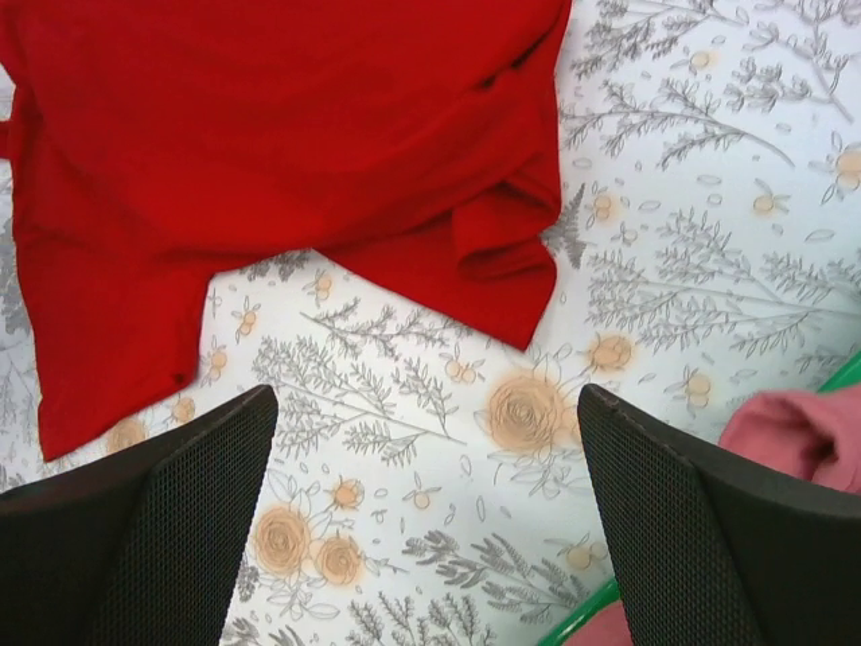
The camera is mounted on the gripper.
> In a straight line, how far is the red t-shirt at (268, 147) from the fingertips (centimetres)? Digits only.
29
